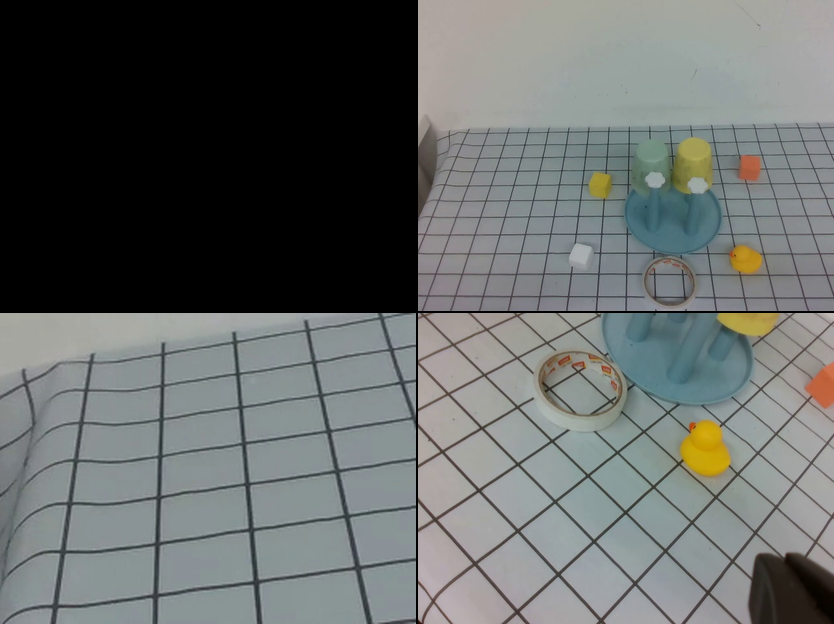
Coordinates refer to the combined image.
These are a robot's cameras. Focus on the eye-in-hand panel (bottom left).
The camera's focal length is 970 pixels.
- From where the camera stands, is pixel x=351, y=578 or pixel x=79, y=515 closer? Answer in a sentence.
- Pixel x=351, y=578 is closest.
- Can you tell if pixel x=36, y=507 is closer to the camera than pixel x=265, y=339?
- yes
- What's the range from the camera to pixel x=64, y=374? Give it in inches. Tell me briefly.
- Around 27.1 inches.
- Give me the direct distance from pixel x=36, y=507 to pixel x=257, y=389. Give it in inches. Tell me briefly.
- roughly 6.6 inches
